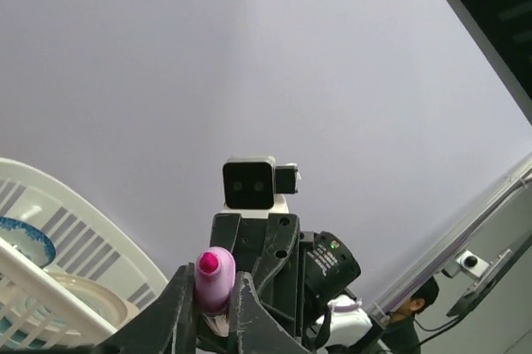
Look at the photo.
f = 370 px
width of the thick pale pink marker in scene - 0.013 m
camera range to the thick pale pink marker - 0.118 m
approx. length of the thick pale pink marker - 0.023 m
